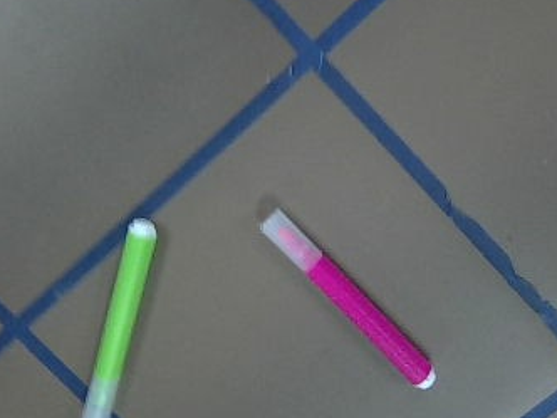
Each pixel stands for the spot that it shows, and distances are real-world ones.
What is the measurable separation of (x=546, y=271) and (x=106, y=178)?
0.251 meters

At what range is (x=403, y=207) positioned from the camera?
1.401ft

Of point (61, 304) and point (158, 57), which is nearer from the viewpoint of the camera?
point (158, 57)

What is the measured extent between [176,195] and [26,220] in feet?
0.300

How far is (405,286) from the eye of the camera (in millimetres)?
438

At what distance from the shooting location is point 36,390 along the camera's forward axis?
1.581 feet

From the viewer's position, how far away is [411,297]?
439 millimetres

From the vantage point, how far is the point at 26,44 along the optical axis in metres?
0.434

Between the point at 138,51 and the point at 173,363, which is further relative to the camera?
the point at 173,363

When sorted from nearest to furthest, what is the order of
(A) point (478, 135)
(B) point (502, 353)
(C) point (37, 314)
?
(A) point (478, 135) → (B) point (502, 353) → (C) point (37, 314)

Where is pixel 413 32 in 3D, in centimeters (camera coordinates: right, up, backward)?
(7.0, 9.2, -40.5)

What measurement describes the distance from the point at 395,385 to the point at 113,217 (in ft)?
0.624

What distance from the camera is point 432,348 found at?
445mm

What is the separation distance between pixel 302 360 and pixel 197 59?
182 mm

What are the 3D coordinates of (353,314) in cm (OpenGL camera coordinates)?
(4.2, -5.9, -43.5)

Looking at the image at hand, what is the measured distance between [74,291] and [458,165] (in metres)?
0.234

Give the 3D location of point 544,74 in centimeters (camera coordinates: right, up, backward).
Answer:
(13.8, 7.0, -40.1)

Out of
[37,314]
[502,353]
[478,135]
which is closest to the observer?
[478,135]

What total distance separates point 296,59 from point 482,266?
15.3 centimetres

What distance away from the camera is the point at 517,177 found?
0.416m

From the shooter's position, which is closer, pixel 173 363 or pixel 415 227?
pixel 415 227

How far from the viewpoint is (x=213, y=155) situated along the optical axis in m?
0.434

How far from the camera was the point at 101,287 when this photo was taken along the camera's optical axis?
461 millimetres
